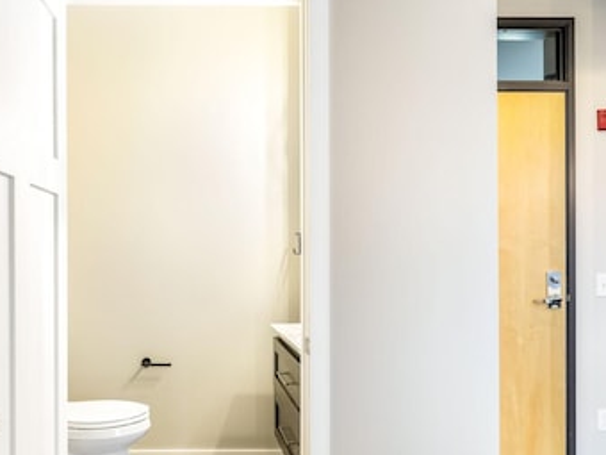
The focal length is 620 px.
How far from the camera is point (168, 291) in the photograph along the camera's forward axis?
347 centimetres

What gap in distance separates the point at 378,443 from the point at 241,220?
69.6 inches

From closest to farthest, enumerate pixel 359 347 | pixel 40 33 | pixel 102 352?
pixel 40 33
pixel 359 347
pixel 102 352

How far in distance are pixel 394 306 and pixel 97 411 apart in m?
1.53

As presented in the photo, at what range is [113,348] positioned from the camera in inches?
133

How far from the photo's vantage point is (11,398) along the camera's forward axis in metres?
1.30

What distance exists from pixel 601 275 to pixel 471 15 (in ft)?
6.13

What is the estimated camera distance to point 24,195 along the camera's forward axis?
1435mm

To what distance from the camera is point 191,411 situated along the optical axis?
344 cm

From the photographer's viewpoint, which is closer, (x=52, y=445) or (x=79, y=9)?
(x=52, y=445)

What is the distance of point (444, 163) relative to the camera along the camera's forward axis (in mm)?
2163

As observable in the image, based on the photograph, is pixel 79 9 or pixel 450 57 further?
pixel 79 9

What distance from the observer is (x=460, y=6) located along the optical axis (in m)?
2.18

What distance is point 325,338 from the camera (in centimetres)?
205

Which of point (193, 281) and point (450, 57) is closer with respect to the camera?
point (450, 57)

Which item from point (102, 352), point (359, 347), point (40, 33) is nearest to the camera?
point (40, 33)

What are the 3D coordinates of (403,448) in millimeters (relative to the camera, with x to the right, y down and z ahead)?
(323, 728, 2082)

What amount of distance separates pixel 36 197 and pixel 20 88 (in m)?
0.29

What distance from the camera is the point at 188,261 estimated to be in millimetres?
3496

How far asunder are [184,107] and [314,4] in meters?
1.60

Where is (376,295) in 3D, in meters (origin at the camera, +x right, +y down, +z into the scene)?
(0.23, 0.23, 2.10)

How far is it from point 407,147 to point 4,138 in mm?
1300

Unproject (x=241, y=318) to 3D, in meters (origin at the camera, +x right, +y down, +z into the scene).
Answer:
(-0.36, 0.52, 3.53)
